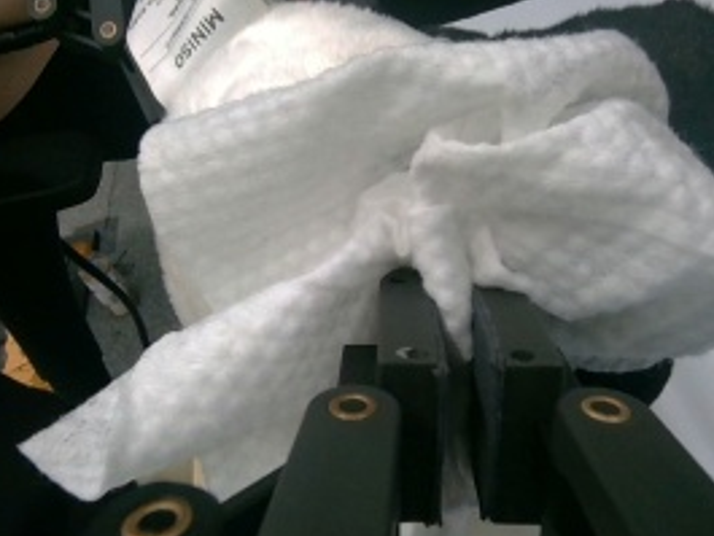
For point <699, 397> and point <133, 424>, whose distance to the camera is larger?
Probably point <699, 397>.
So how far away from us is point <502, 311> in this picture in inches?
3.4 inches, roughly.
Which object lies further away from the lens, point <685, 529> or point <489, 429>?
Point <489, 429> is further.
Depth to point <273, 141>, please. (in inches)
3.7 inches, roughly.
